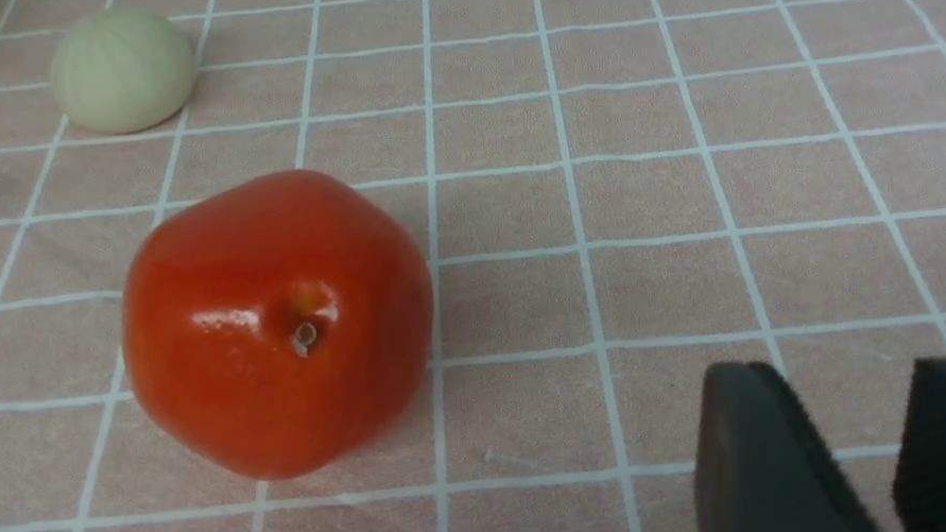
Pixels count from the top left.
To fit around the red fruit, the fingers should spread 7.8 centimetres.
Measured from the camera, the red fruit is 22.0 centimetres away.
